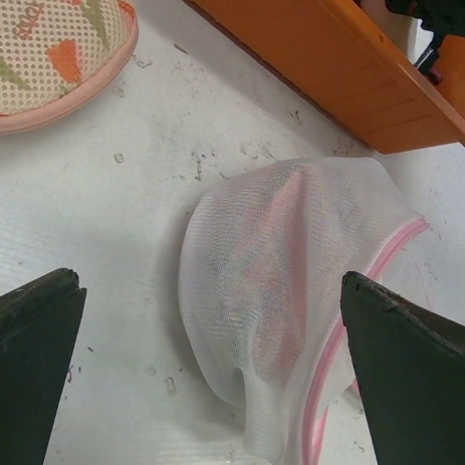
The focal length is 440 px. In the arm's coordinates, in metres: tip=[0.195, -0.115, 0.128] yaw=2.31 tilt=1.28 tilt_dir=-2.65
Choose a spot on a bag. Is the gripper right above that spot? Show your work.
Bag: at (309, 219)
Where the gripper would land: (78, 310)
Offset right in the picture ≈ 0.088 m
Offset up in the picture ≈ 0.048 m
Picture right, in the arm's axes = (cos(yaw), sin(yaw)) = (cos(2.31), sin(2.31)) = (-0.674, 0.739)
Picture up, in the arm's axes = (-sin(yaw), cos(yaw)) = (-0.739, -0.674)
Move = offset right × picture right + offset up × picture up = 0.088 × (-0.674, 0.739) + 0.048 × (-0.739, -0.674) = (-0.095, 0.033) m
New position = tip + move = (0.195, -0.115) + (-0.095, 0.033) = (0.100, -0.082) m
Length of the move = √((-0.095)² + 0.033²) = 0.101 m
Lined up (within 0.02 m)? 0.101 ≥ 0.02, so no
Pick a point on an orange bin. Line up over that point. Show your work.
Orange bin: at (298, 22)
Where the gripper would land: (78, 310)
Offset right in the picture ≈ 0.109 m
Offset up in the picture ≈ 0.208 m
Picture right, in the arm's axes = (cos(yaw), sin(yaw)) = (cos(2.31), sin(2.31)) = (-0.674, 0.739)
Picture up, in the arm's axes = (-sin(yaw), cos(yaw)) = (-0.739, -0.674)
Move = offset right × picture right + offset up × picture up = 0.109 × (-0.674, 0.739) + 0.208 × (-0.739, -0.674) = (-0.227, -0.060) m
New position = tip + move = (0.195, -0.115) + (-0.227, -0.060) = (-0.032, -0.175) m
Length of the move = √((-0.227)² + (-0.060)²) = 0.235 m
Lined up before moving (within 0.02 m)? 0.235 ≥ 0.02, so no
